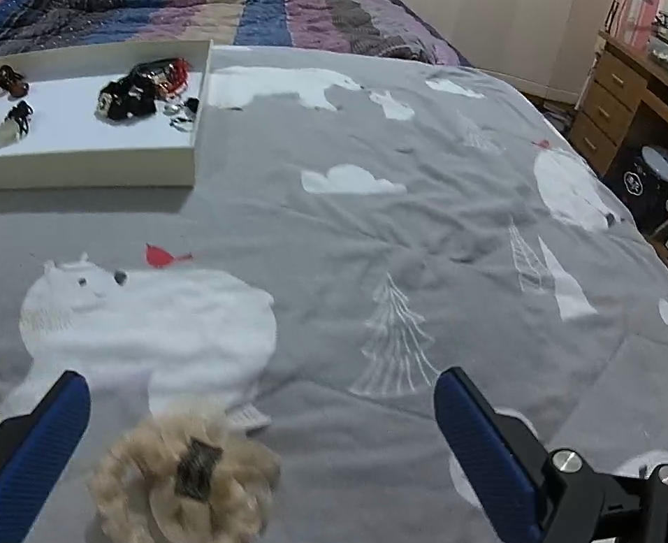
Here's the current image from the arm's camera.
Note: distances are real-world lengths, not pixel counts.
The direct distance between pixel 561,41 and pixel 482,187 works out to 270.3 cm.
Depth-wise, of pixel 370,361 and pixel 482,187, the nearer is pixel 370,361.
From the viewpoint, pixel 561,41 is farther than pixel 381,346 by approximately 198.6 cm.
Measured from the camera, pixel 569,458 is 7.4 cm away.
